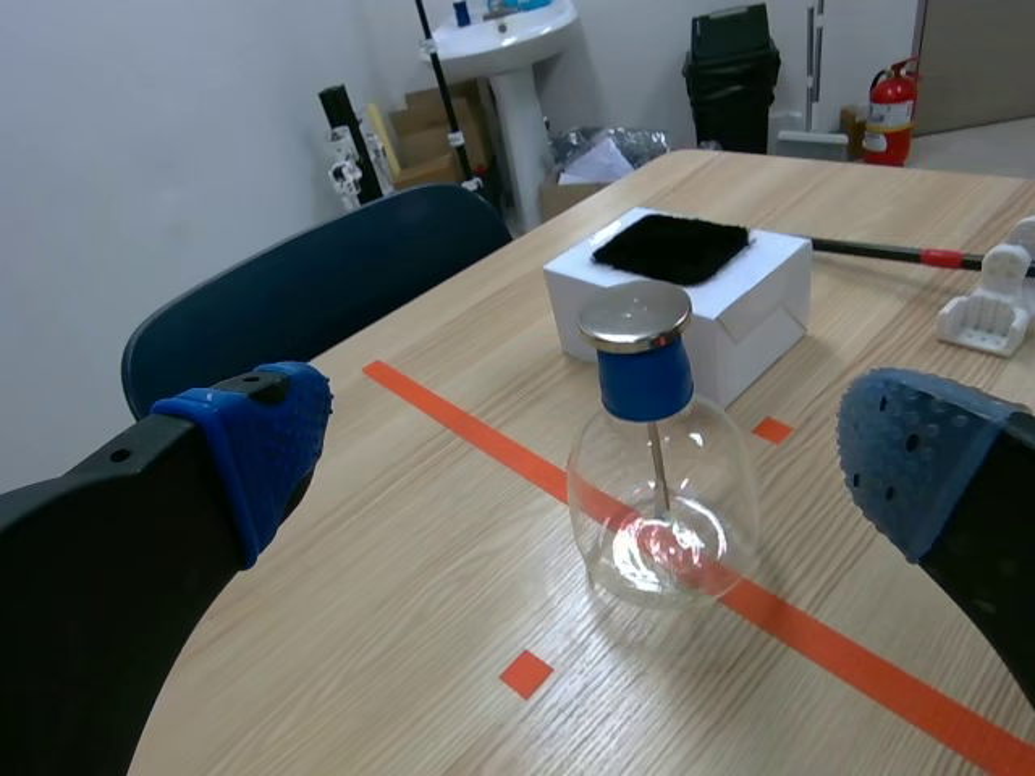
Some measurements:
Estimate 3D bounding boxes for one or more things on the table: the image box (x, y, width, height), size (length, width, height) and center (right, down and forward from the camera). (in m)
1. clear glass bottle: [568, 281, 190, 325]; [0.083, 0.059, 0.156]; [0.066, 0.038, 0.292] m

